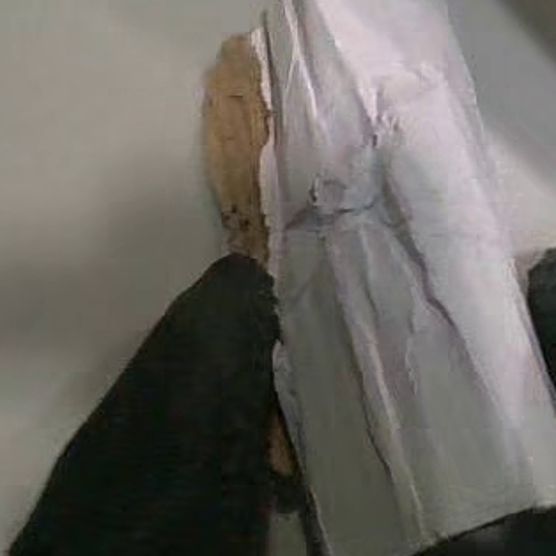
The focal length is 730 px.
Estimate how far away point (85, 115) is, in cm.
12.5
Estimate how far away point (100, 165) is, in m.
0.12
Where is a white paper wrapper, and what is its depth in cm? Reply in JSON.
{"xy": [411, 376], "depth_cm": 7.6}
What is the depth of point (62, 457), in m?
0.07
